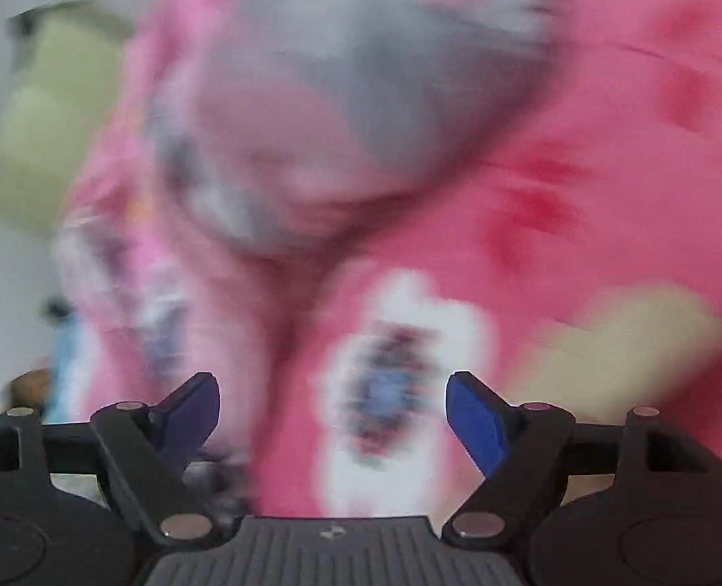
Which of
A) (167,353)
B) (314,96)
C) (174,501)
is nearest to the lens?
(174,501)

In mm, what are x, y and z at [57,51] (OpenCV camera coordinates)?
(-1311, -1041, 1702)

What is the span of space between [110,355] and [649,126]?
80.3 cm

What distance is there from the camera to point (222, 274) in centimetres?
62.4

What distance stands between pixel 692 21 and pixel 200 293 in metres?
0.624

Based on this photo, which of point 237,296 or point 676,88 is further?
point 237,296

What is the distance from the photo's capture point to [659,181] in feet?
0.812

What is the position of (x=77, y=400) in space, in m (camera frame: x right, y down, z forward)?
(-0.503, 0.201, 0.781)

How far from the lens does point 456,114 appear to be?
0.405 m

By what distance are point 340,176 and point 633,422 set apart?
0.436 metres

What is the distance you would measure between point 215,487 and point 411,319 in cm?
36.0

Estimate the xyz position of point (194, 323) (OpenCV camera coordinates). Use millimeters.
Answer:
(-230, 43, 667)

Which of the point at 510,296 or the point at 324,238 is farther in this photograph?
the point at 324,238

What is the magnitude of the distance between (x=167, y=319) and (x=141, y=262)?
0.112m

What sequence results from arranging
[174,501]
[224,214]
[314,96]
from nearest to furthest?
[174,501] < [314,96] < [224,214]

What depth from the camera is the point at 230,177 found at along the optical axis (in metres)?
0.532

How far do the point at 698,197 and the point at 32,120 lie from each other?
7.991 feet

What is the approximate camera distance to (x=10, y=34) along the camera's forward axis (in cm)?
192.3

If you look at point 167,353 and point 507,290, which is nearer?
point 507,290

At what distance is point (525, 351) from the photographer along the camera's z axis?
30.4 centimetres

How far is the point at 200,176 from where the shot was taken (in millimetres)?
572

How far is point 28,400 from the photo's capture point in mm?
1210

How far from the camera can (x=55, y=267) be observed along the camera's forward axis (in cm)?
209.7
